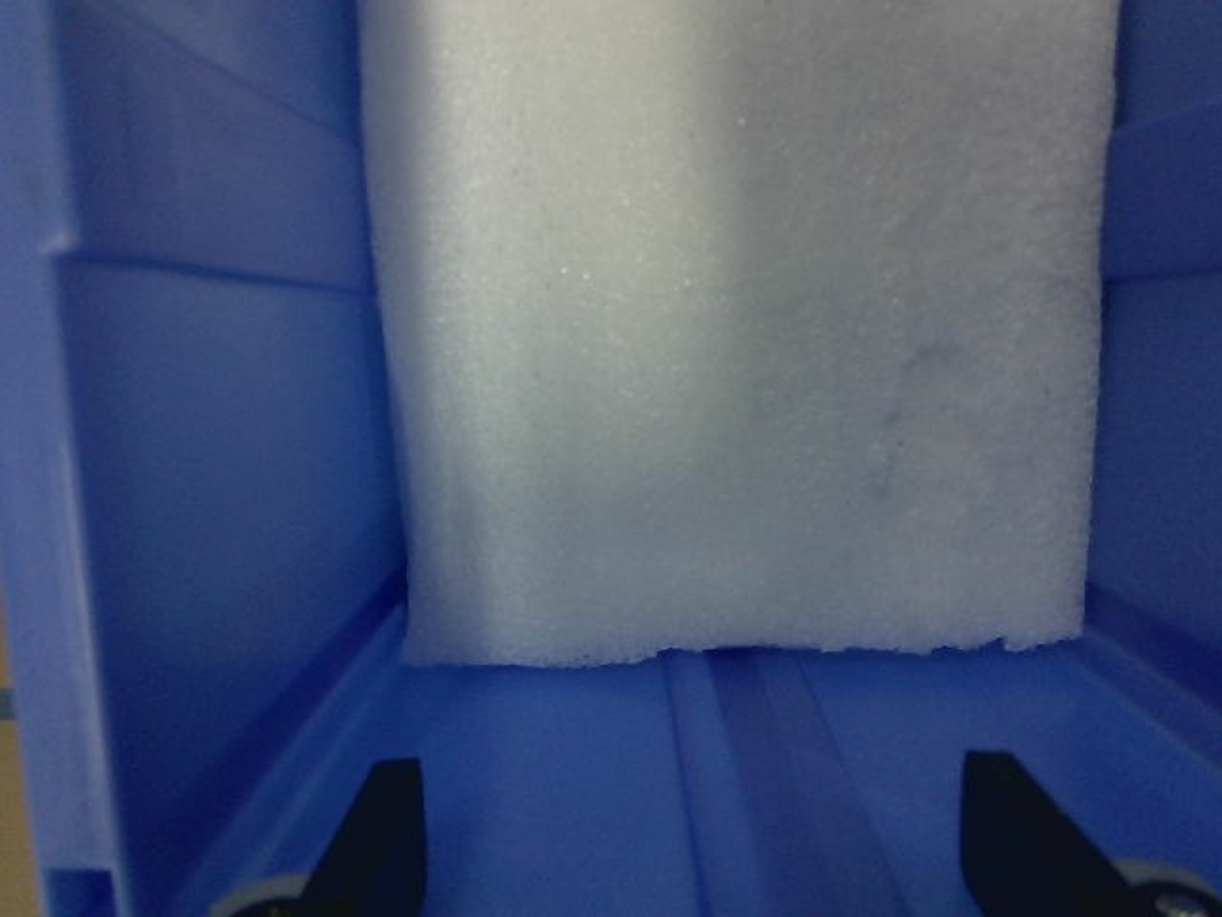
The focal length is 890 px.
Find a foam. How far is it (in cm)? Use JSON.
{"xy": [739, 277], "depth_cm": 20.3}
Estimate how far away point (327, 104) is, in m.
0.18
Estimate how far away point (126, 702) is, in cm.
11.1
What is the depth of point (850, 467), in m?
0.21
